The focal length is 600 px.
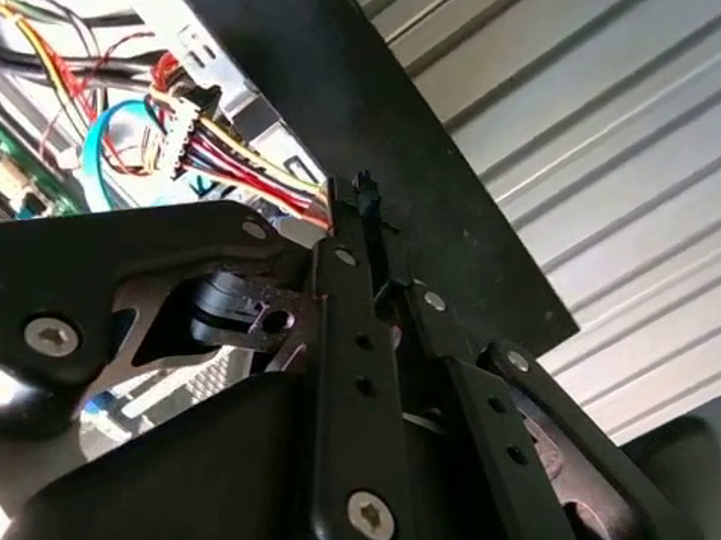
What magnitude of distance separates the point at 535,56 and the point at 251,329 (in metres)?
0.29

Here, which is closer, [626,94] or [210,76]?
[210,76]

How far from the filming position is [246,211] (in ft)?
0.39

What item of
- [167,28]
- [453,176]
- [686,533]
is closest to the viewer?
[686,533]

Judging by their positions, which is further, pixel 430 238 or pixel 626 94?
pixel 626 94

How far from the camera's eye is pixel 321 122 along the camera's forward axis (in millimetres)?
169

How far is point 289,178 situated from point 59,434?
117 millimetres

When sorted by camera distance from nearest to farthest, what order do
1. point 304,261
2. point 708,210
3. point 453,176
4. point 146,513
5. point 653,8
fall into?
point 146,513 → point 304,261 → point 453,176 → point 653,8 → point 708,210

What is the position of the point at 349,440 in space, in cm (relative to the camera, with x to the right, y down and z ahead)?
(-0.1, 2.1, 7.3)

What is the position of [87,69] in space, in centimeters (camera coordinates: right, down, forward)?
(-12.2, -9.0, 25.8)

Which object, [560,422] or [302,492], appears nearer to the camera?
[302,492]

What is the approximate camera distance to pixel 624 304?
42.4cm

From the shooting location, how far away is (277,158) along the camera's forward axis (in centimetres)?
17.9

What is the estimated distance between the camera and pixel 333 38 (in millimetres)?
159

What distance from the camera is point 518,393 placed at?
0.12 metres

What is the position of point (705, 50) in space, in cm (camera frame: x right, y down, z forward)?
(19.3, -12.3, 34.8)

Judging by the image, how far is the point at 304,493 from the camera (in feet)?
0.22

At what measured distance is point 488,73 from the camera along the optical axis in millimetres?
343

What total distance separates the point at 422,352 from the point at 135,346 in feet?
0.17

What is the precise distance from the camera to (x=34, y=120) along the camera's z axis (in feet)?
1.05

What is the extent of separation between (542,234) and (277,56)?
27.4cm

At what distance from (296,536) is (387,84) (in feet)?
0.43

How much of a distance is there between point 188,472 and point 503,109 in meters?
0.33
